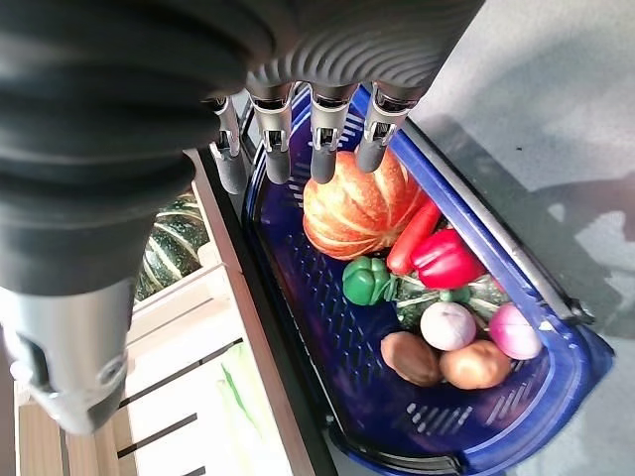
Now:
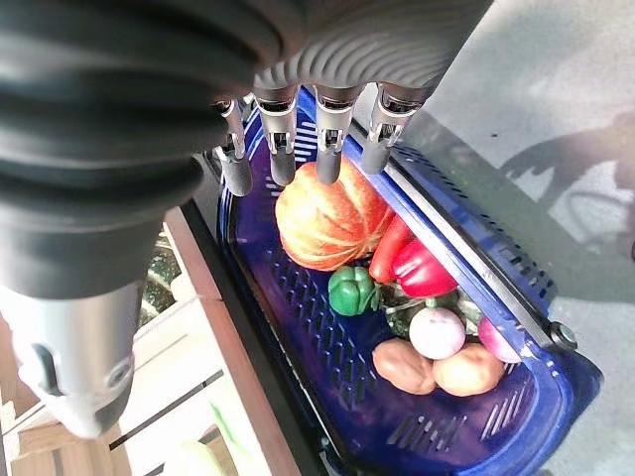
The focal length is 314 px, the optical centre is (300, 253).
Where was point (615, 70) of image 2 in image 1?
out of view
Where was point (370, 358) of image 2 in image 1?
[378, 347]
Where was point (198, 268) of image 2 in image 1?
[224, 239]
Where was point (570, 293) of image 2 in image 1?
hidden
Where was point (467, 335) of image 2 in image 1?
[478, 330]
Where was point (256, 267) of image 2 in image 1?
[276, 249]
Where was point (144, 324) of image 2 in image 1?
[167, 286]
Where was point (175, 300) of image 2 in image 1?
[200, 266]
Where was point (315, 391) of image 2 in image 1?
[323, 370]
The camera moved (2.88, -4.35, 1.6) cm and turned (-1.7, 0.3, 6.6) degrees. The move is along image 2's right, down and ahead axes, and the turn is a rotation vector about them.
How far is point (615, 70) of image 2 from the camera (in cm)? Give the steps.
Same point in image 1: out of view, so can't triangulate
Estimated depth ≈ 42.2 cm
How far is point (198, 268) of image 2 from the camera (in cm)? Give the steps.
Same point in image 1: (224, 239)
Lens distortion: small
Without the rotation = (224, 239) rotated by (1.7, -0.3, -6.6) degrees = (221, 239)
Shift in y = 239 - 268 = -29 px
Pixels from centre = 239 - 253 = -14 px
Depth = (focal length × move down - pixels from centre × move ahead) / shift = (314 × (-4.35) - (-14) × 1.6) / (-29) = (-1365.9 - (-22.4)) / (-29) = -1343.5 / (-29) = 46.3 cm
